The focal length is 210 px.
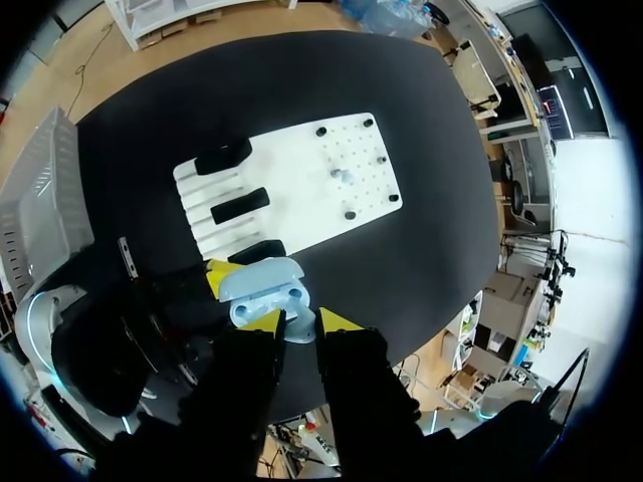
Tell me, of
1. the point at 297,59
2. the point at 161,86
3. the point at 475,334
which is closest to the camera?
the point at 161,86

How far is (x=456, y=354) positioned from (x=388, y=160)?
1.754 metres

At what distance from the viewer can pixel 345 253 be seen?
29.8 cm

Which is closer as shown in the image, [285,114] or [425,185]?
[285,114]

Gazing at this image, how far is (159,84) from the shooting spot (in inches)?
7.74

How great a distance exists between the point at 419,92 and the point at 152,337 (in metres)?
0.535

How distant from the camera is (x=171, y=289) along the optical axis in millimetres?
111

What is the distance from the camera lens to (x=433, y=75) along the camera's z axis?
0.326m

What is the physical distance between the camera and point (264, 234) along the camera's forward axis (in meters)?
0.259

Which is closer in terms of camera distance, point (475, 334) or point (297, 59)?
point (297, 59)

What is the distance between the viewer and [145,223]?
8.59 inches

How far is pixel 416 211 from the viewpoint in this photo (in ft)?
1.078

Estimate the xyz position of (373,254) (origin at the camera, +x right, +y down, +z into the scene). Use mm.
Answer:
(98, 31, 312)

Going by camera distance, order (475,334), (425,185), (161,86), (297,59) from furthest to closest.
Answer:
1. (475,334)
2. (425,185)
3. (297,59)
4. (161,86)

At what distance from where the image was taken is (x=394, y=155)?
0.306 meters

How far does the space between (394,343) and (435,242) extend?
21.1 cm

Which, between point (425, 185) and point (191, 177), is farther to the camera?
point (425, 185)

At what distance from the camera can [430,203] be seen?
33.7cm

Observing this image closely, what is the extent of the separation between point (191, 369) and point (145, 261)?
18.2 cm

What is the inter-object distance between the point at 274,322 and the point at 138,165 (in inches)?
10.94

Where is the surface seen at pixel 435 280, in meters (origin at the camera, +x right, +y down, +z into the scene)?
(0.252, 0.092, 0.361)

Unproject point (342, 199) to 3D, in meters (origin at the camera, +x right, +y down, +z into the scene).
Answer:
(0.045, -0.047, 0.282)

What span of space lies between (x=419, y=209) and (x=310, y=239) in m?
0.202
